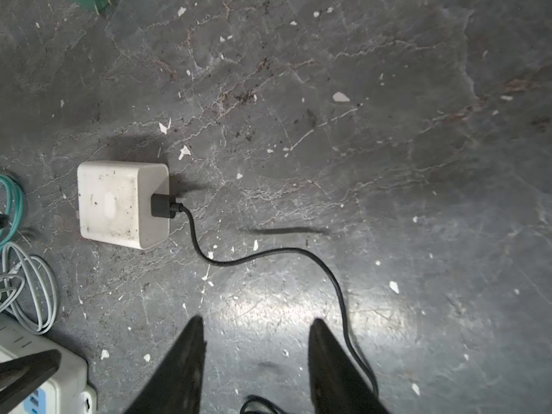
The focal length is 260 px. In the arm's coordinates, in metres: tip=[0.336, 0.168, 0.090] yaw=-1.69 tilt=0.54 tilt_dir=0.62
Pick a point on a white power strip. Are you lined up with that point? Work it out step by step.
White power strip: pixel (65, 395)
Where the gripper would land: (301, 254)
Gap right in the image ≈ -0.205 m
Gap up in the image ≈ -0.139 m
Image right, in the arm's axes = (cos(yaw), sin(yaw)) = (cos(-1.69), sin(-1.69)) = (-0.119, -0.993)
Image up, in the arm's axes = (-sin(yaw), cos(yaw)) = (0.993, -0.119)
Move = gap right × image right + gap up × image up = -0.205 × (-0.119, -0.993) + (-0.139) × (0.993, -0.119) = (-0.114, 0.220) m
New position = tip + move = (0.336, 0.168) + (-0.114, 0.220) = (0.222, 0.388) m
Distance to move = √((-0.114)² + 0.220²) = 0.248 m
Lined up (within 0.02 m)? 0.248 ≥ 0.02, so no
